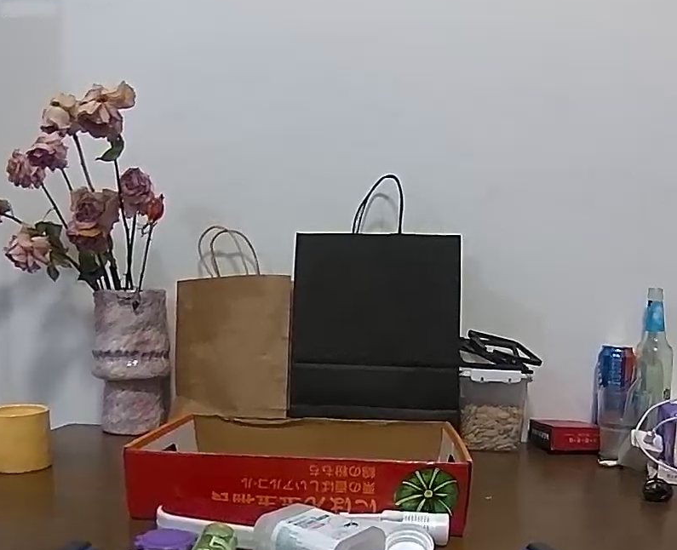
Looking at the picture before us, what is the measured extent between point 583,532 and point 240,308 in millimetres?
653

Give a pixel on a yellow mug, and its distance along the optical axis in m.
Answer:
[8, 438], 0.707 m

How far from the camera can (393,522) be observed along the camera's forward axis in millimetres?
514

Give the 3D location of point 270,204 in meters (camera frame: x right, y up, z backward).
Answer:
(-0.116, 0.123, -1.089)

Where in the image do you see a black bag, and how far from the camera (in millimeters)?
(376, 329), 945 millimeters

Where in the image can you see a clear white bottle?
(317, 540)

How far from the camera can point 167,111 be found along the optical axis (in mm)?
1126

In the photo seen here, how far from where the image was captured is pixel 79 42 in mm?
1164

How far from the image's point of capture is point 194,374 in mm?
1028

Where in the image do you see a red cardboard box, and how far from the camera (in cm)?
(298, 480), 55.3 cm

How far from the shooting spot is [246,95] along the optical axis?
1.109 meters

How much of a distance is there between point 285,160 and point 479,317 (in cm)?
42.3

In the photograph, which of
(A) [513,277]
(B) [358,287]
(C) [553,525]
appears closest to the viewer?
(C) [553,525]

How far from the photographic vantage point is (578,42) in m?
1.044

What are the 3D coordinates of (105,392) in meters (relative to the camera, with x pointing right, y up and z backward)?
(-0.394, -0.190, -1.007)

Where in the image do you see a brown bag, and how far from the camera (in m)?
[234,348], 1.014 m

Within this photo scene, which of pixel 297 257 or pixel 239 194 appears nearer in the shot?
pixel 297 257

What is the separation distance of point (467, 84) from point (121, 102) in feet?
1.885

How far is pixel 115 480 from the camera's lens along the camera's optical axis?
69.7cm

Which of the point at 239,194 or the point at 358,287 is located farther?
the point at 239,194

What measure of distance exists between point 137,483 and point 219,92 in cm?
77.1

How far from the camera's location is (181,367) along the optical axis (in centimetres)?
104.0
